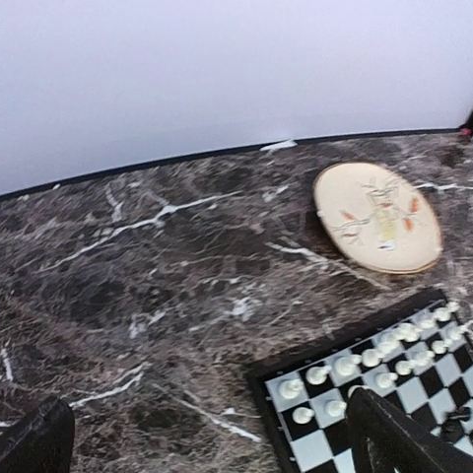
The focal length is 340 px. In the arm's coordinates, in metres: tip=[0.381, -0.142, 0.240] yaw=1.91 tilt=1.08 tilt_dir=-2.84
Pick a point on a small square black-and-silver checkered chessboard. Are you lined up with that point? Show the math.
Small square black-and-silver checkered chessboard: at (313, 447)
Where the gripper would land if lowered vertically: (194, 447)
Gap right in the picture ≈ 0.109 m
Gap up in the picture ≈ -0.008 m
Picture right, in the arm's axes = (cos(yaw), sin(yaw)) = (cos(1.91), sin(1.91)) = (-0.333, 0.943)
Picture up, in the arm's axes = (-sin(yaw), cos(yaw)) = (-0.943, -0.333)
Move = gap right · picture right + gap up · picture up = 0.109 · (-0.333, 0.943) + (-0.008) · (-0.943, -0.333) = (-0.029, 0.105) m
New position = tip + move = (0.381, -0.142) + (-0.029, 0.105) = (0.352, -0.037) m
Distance to move = √((-0.029)² + 0.105²) = 0.109 m
Lined up (within 0.02 m)? 0.109 ≥ 0.02, so no
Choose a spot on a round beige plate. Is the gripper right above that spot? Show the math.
Round beige plate: at (376, 217)
Where the gripper would land if lowered vertically: (194, 447)
Gap right in the picture ≈ 0.252 m
Gap up in the picture ≈ 0.275 m
Picture right, in the arm's axes = (cos(yaw), sin(yaw)) = (cos(1.91), sin(1.91)) = (-0.333, 0.943)
Picture up, in the arm's axes = (-sin(yaw), cos(yaw)) = (-0.943, -0.333)
Move = gap right · picture right + gap up · picture up = 0.252 · (-0.333, 0.943) + 0.275 · (-0.943, -0.333) = (-0.343, 0.146) m
New position = tip + move = (0.381, -0.142) + (-0.343, 0.146) = (0.038, 0.004) m
Distance to move = √((-0.343)² + 0.146²) = 0.373 m
Lined up (within 0.02 m)? 0.373 ≥ 0.02, so no
